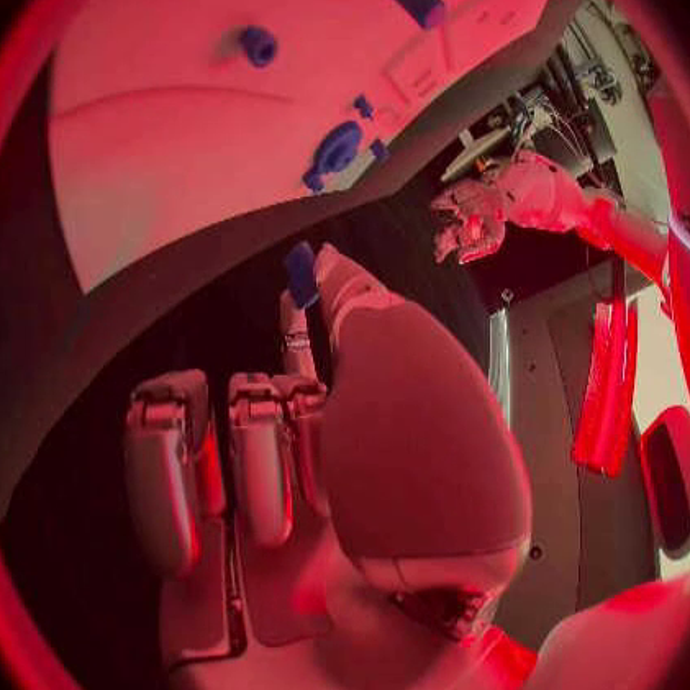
In camera coordinates, point 290,176 has a depth of 20.7 cm.
Taking point 308,143 as the reference, point 507,340 is farther away by 184.7 cm.
For point 449,274 versus point 300,217, the deeper object is point 449,274.
Of point 304,161 and point 158,276, nearest the camera position is point 158,276.
